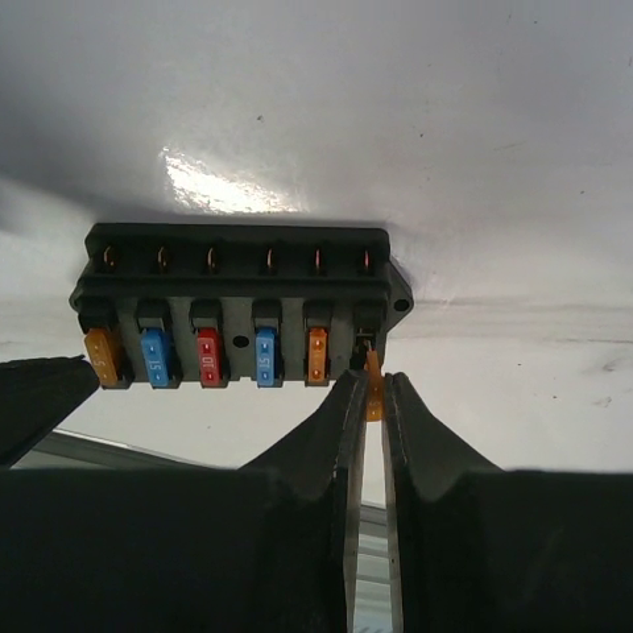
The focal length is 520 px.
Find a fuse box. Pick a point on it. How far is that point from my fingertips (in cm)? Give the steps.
Where the fingertips would meet: at (363, 383), depth ≈ 14.9 cm
Fuse box: at (214, 306), depth ≈ 15.0 cm
Forward = object depth − fingertip depth = 15.0 − 14.9 = 0.1 cm
Right of the fingertips ≈ -4.4 cm
Down from the fingertips ≈ -2.2 cm
Straight-line distance = √(forward² + right² + down²) = √(0.1² + (-4.4)² + (-2.2)²) = 4.9 cm
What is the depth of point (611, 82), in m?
0.150
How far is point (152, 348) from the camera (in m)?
0.151
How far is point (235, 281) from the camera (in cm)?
15.5
